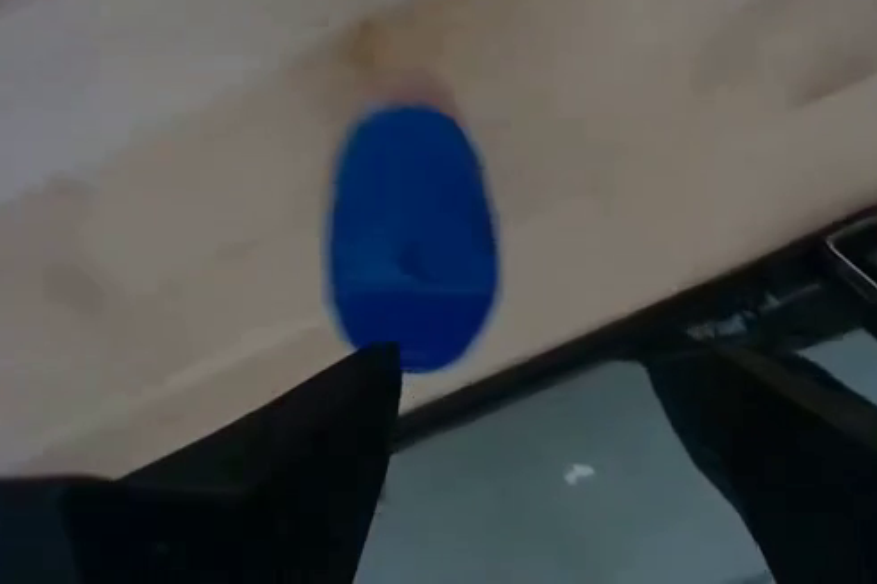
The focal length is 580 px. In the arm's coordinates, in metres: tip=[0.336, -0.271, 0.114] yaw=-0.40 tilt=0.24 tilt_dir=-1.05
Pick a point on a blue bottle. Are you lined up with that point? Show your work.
Blue bottle: pixel (413, 236)
Where the gripper would land: (468, 166)
Error right in the picture ≈ -0.024 m
Error up in the picture ≈ 0.011 m (as if seen from straight overhead; perspective puts the point's pixel below the landing spot)
Picture right, in the arm's axes = (cos(yaw), sin(yaw)) = (cos(-0.40), sin(-0.40)) = (0.921, -0.389)
Picture up, in the arm's axes = (-sin(yaw), cos(yaw)) = (0.389, 0.921)
Move = error right × picture right + error up × picture up = -0.024 × (0.921, -0.389) + 0.011 × (0.389, 0.921) = (-0.018, 0.019) m
New position = tip + move = (0.336, -0.271) + (-0.018, 0.019) = (0.318, -0.252) m
Distance to move = √((-0.018)² + 0.019²) = 0.026 m
Lined up (within 0.02 m)? 0.026 ≥ 0.02, so no
